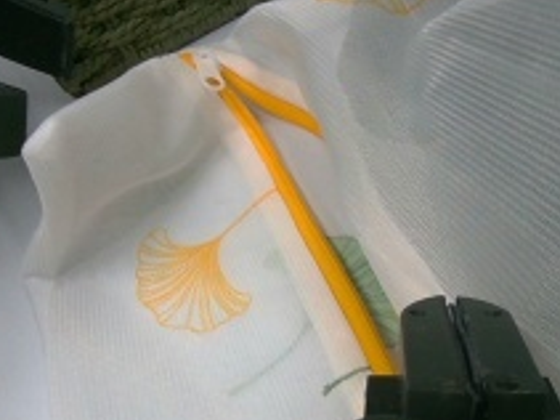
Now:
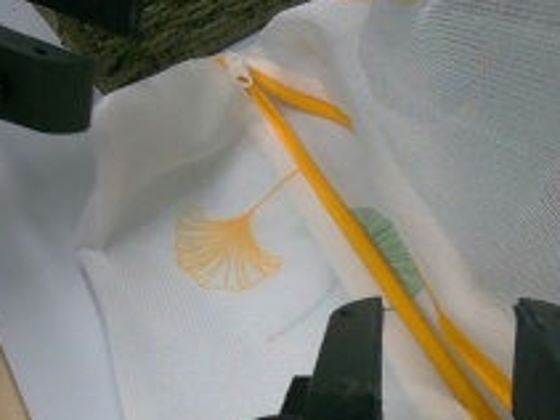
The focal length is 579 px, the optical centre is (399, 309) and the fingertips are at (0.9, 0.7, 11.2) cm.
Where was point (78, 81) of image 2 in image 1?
[10, 112]
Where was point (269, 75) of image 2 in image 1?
[244, 76]
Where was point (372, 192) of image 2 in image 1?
[351, 219]
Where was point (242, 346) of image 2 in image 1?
[203, 400]
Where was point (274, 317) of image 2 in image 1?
[239, 366]
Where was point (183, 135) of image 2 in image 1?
[148, 146]
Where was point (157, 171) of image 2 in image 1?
[115, 188]
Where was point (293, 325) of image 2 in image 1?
[258, 377]
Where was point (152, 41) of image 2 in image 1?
[115, 32]
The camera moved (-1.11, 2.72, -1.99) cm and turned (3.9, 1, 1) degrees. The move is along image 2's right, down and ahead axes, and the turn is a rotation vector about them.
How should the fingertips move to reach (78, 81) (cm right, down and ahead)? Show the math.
Same point in image 1: (10, 112)
Lens distortion: small
Without the rotation = (10, 112) rotated by (-3.9, -1, -1) degrees = (0, 160)
Shift in y = 160 - 81 = 79 px
Pixels from centre = 160 - 309 = -149 px
Depth = (focal length * move down - pixels from centre * move ahead) / shift = (579 * 2.72 - (-149) * (-1.99)) / 79 = (1574.88 - 296.51) / 79 = 1278.37 / 79 = 16.2 cm
Right of the camera = (x - centre x) * depth / focal length = (78 - 399) * 16.2 / 579 = -9.0 cm
Down from the camera = (y - centre y) * depth / focal length = (81 - 309) * 16.2 / 579 = -6.4 cm
From the fingertips = (right, down, depth) - fingertips = (-9.0, -6.4, 16.2) - (0.9, 0.7, 11.2) = (-9.9, -7.1, 5.0) cm
Would the fingertips close on that exact spot? no
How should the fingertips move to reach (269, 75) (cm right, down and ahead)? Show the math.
Same point in image 1: (244, 76)
Lens distortion: small
Without the rotation = (244, 76) rotated by (-3.9, -1, -1) degrees = (233, 122)
Shift in y = 122 - 75 = 47 px
Pixels from centre = 122 - 309 = -187 px
Depth = (focal length * move down - pixels from centre * move ahead) / shift = (579 * 2.72 - (-187) * (-1.99)) / 47 = (1574.88 - 372.13) / 47 = 1202.75 / 47 = 25.6 cm
Right of the camera = (x - centre x) * depth / focal length = (269 - 399) * 25.6 / 579 = -5.7 cm
Down from the camera = (y - centre y) * depth / focal length = (75 - 309) * 25.6 / 579 = -10.3 cm
From the fingertips = (right, down, depth) - fingertips = (-5.7, -10.3, 25.6) - (0.9, 0.7, 11.2) = (-6.6, -11.0, 14.4) cm
Would the fingertips close on that exact spot? no
